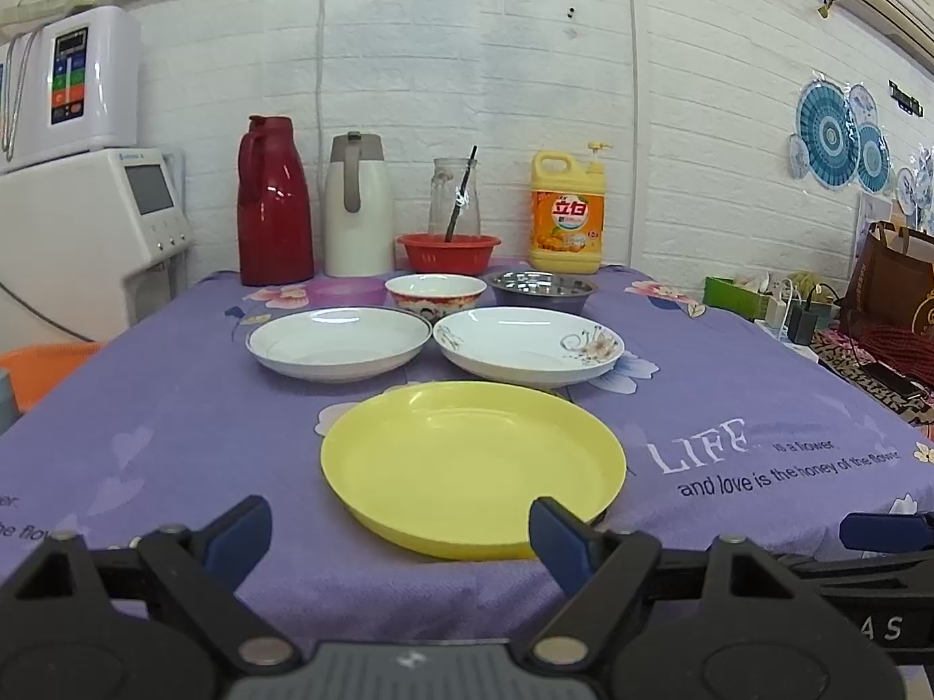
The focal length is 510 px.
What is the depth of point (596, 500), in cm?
25.8
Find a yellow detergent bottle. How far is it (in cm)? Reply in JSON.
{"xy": [567, 197], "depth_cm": 86.7}
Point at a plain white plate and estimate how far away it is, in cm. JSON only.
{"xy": [331, 343], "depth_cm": 49.4}
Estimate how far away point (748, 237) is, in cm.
102.7
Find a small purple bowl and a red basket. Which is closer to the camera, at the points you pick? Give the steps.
Small purple bowl: at (323, 297), depth ≈ 58.7 cm
Red basket: at (465, 255), depth ≈ 82.6 cm
Compare the depths: 58.7 < 82.6
Closer: small purple bowl
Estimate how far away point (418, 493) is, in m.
0.283
